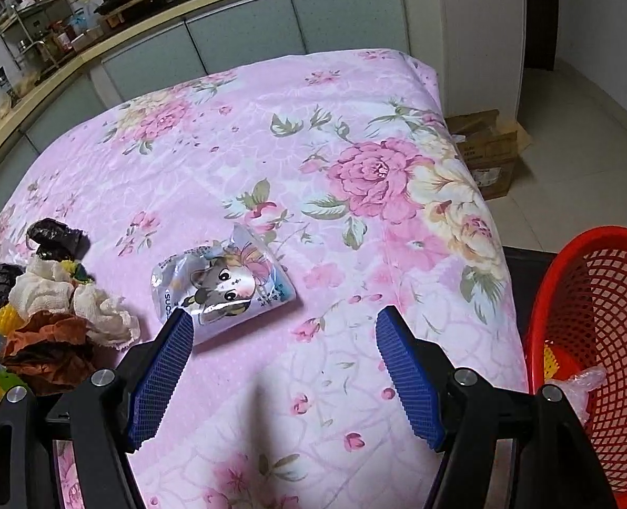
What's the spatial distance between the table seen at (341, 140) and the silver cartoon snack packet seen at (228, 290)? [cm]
15.8 cm.
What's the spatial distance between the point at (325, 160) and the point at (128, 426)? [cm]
22.2 cm.
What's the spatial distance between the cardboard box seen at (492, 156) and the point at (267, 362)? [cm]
99.2 cm.
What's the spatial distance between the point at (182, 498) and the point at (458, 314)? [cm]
17.1 cm.
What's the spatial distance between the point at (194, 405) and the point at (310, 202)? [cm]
15.1 cm.
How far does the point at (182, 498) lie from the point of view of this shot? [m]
0.122 m.
